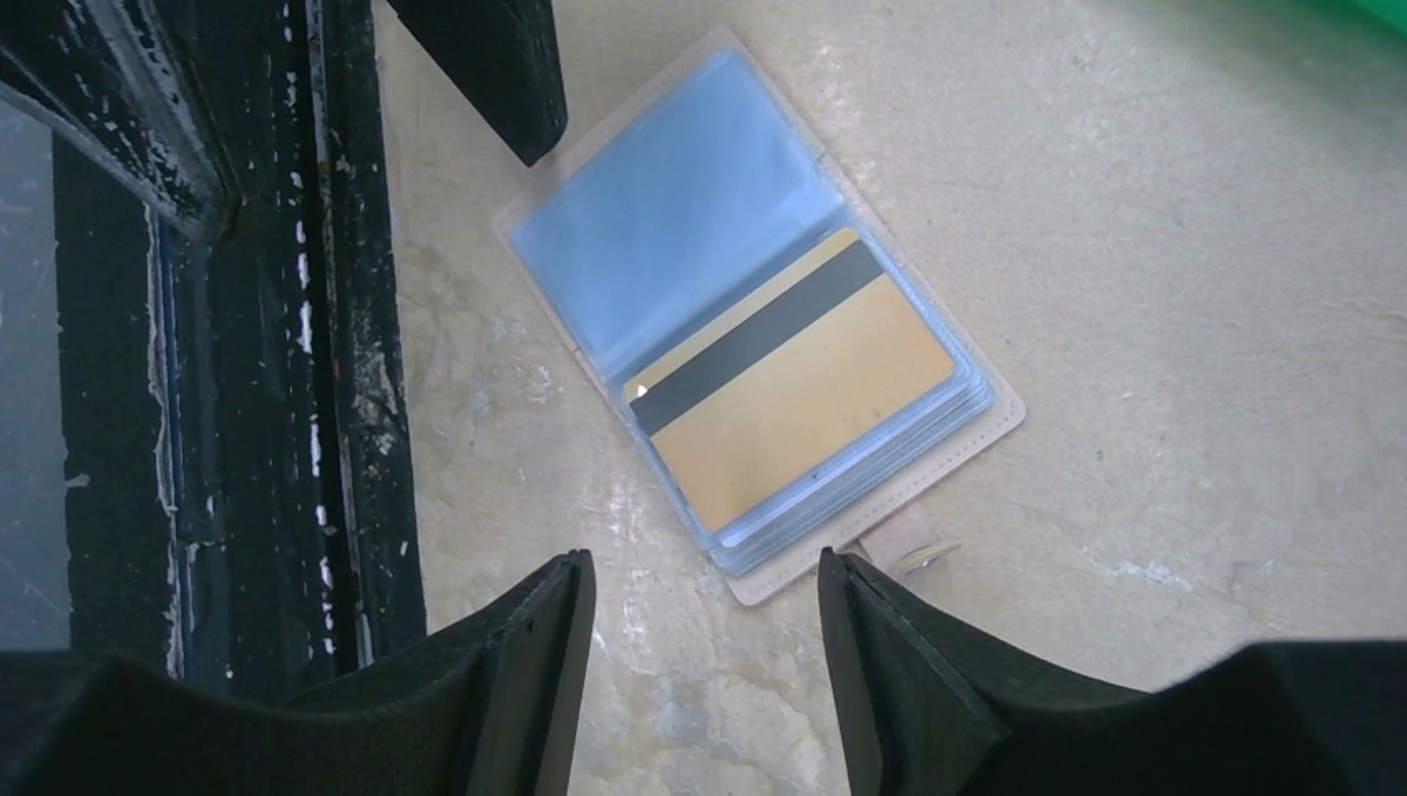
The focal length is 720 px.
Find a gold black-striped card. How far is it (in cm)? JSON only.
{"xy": [805, 398], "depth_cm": 21.0}
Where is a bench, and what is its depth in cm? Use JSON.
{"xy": [1162, 249], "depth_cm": 20.8}
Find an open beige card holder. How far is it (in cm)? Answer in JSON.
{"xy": [754, 324], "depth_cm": 21.7}
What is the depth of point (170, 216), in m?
0.116
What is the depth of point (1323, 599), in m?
0.195
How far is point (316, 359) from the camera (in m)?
0.265
